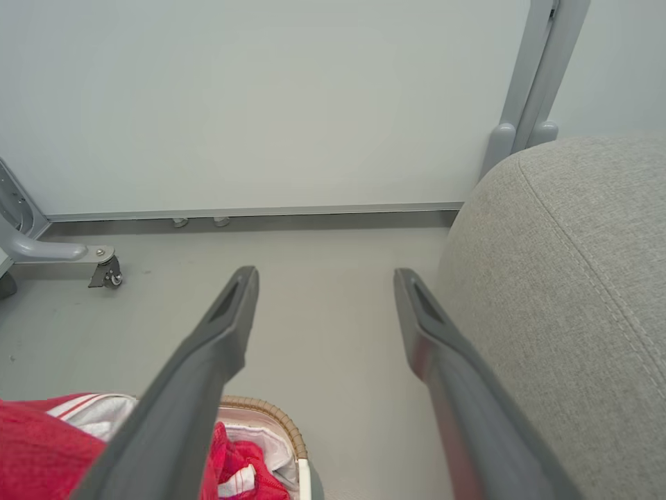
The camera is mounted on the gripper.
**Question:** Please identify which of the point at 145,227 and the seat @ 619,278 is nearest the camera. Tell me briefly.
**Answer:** The nearer one is the seat @ 619,278.

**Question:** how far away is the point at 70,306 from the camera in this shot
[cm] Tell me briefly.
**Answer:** That's 59 cm.

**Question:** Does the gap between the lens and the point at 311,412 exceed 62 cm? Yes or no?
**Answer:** No.

